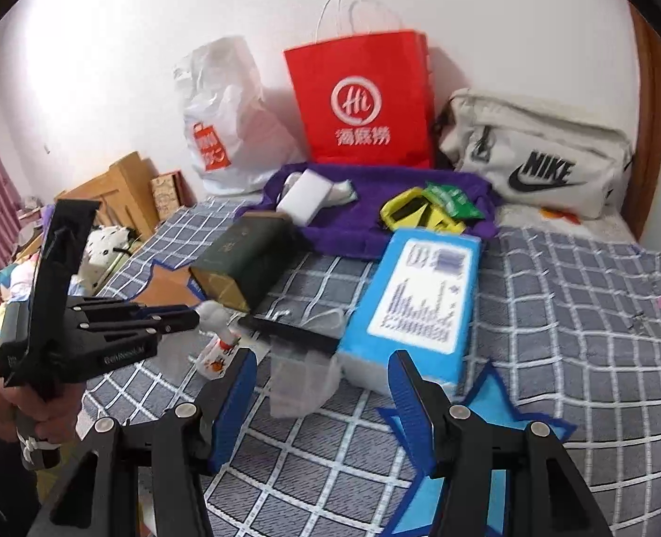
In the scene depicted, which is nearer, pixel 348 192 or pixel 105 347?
pixel 105 347

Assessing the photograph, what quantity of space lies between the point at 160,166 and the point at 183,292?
748 millimetres

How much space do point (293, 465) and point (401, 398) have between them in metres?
0.149

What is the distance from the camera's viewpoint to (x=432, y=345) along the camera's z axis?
0.607 feet

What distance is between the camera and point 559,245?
1.012ft

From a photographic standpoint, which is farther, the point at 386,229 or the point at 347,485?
the point at 386,229

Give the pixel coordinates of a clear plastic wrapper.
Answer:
[302, 384]

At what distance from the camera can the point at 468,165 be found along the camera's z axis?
413 millimetres

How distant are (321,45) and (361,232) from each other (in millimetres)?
333

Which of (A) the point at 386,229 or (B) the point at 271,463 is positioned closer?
(B) the point at 271,463

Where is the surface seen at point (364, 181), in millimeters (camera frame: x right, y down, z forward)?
(61, -155, 495)

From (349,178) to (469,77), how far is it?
1.039ft

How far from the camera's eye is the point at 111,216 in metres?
1.085

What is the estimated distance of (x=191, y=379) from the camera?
25.6cm

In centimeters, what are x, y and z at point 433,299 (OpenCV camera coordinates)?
(8.0, 2.3, 21.4)

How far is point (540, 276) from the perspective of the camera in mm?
266

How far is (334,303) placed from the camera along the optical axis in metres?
0.306

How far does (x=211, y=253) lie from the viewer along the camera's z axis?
0.314 m
